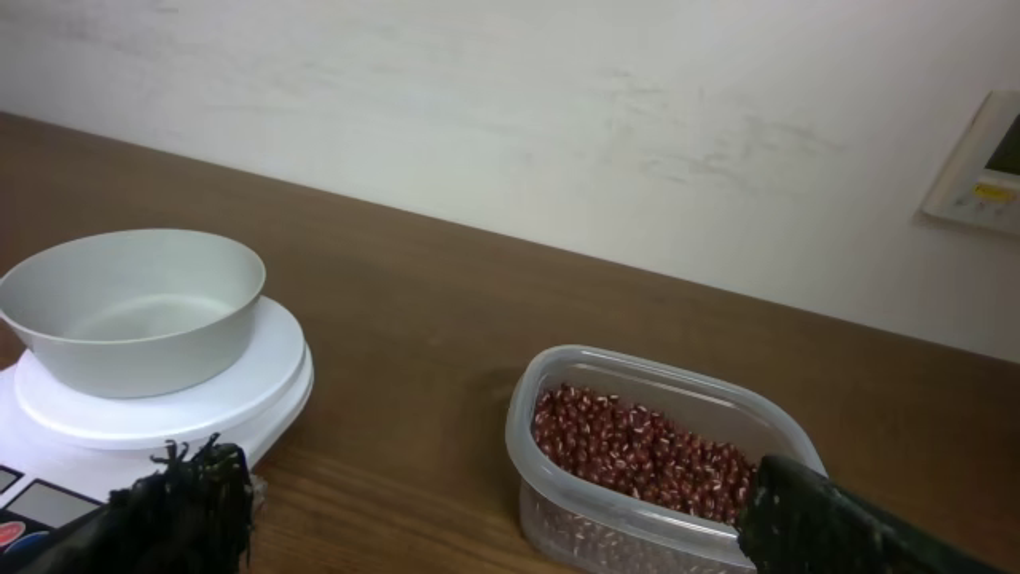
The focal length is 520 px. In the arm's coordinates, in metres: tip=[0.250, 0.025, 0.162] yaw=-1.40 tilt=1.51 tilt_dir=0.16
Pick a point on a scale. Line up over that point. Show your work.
Scale: pixel (80, 439)
Spot straight below the gripper: below the image
Gap right in the image ≈ -0.183 m
Gap up in the image ≈ 0.114 m
Image right, in the arm's axes = (cos(yaw), sin(yaw)) = (cos(-1.40), sin(-1.40)) = (0.170, -0.985)
Image up, in the arm's axes = (-sin(yaw), cos(yaw)) = (0.985, 0.170)
Move = gap right × image right + gap up × image up = -0.183 × (0.170, -0.985) + 0.114 × (0.985, 0.170) = (0.081, 0.200) m
New position = tip + move = (0.250, 0.025) + (0.081, 0.200) = (0.331, 0.225) m
Distance to move = √(0.081² + 0.200²) = 0.216 m
Lined up to begin with (within 0.02 m)? 0.216 ≥ 0.02, so no
